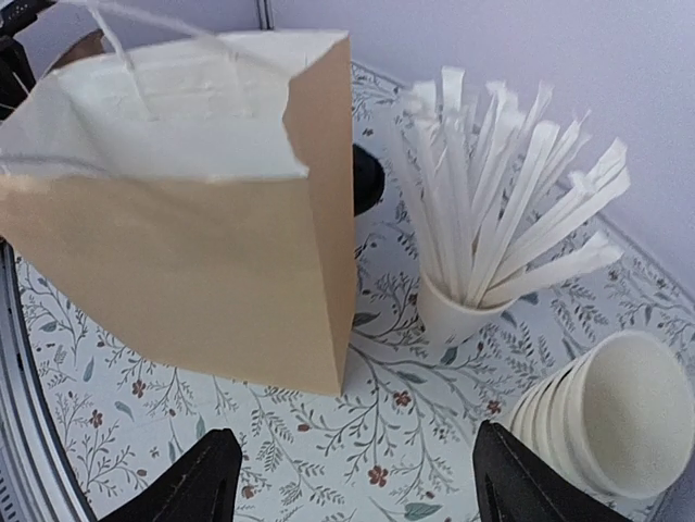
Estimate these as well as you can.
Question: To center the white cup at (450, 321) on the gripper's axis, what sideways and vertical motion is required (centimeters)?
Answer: right by 7.9 centimeters and down by 7.8 centimeters

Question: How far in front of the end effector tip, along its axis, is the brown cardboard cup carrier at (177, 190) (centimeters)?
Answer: approximately 5.2 centimeters

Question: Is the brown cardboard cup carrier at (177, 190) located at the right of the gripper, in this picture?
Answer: no

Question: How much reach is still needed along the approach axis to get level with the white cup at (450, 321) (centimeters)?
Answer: approximately 17.2 centimeters

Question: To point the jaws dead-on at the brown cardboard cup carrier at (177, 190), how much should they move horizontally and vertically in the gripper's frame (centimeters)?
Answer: left by 5.9 centimeters and up by 5.9 centimeters

